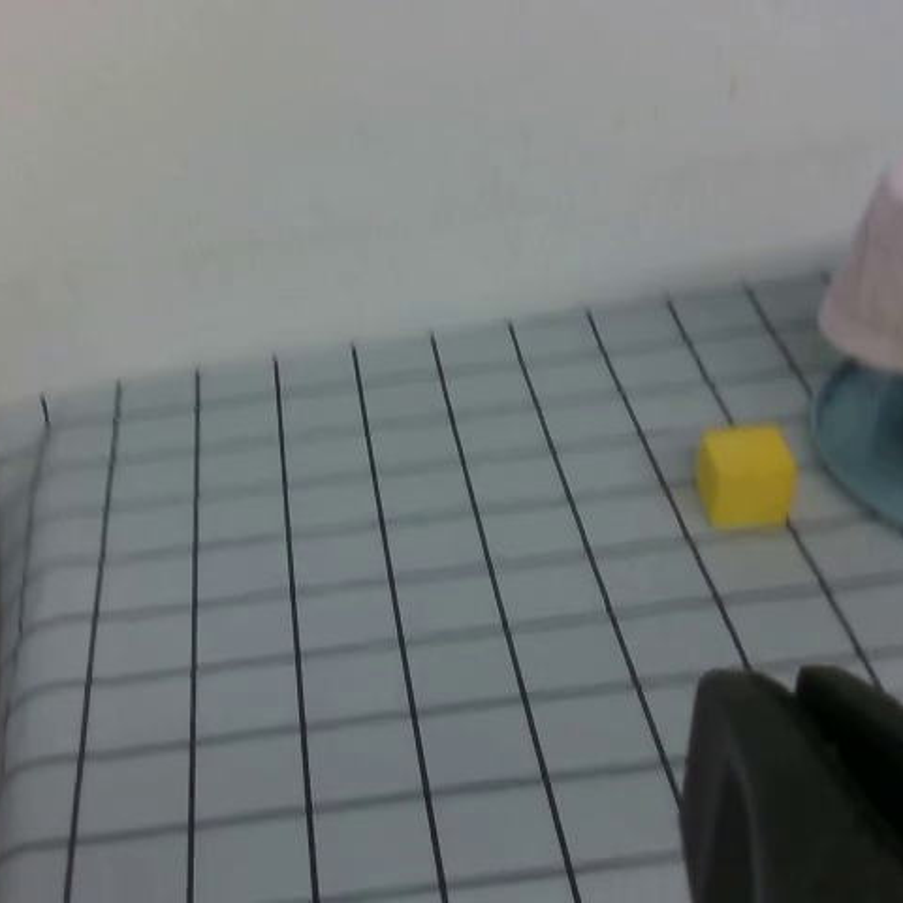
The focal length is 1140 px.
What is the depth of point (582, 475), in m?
0.66
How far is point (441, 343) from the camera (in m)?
0.78
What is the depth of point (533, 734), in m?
0.52
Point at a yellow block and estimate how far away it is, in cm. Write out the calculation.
Pixel: (747, 476)
Opposite edges: (746, 426), (746, 527)
Size in pixels = 527 - 426 = 101 px
Real size ~ 5.4 cm
Distance from the camera = focal length * real size / size in pixels = 1140 * 5.4 / 101 = 61.0 cm
